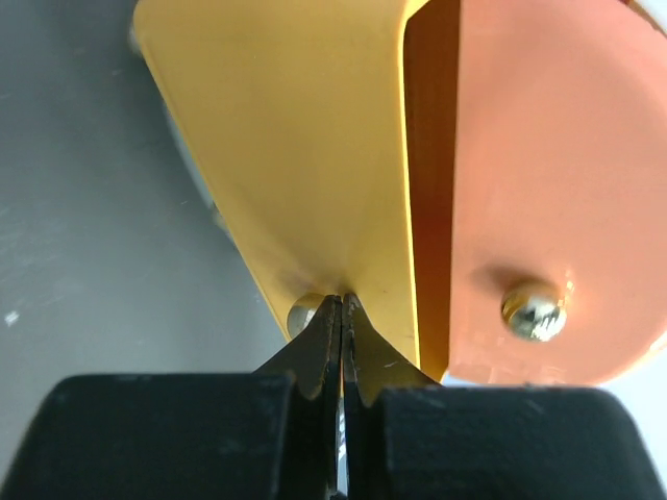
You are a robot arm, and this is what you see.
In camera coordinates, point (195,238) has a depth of twenty-seven centimetres.
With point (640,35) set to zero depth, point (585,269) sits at four centimetres.
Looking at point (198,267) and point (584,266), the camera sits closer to point (584,266).
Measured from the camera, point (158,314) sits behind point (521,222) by thirteen centimetres.
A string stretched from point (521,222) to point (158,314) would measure twenty-three centimetres.
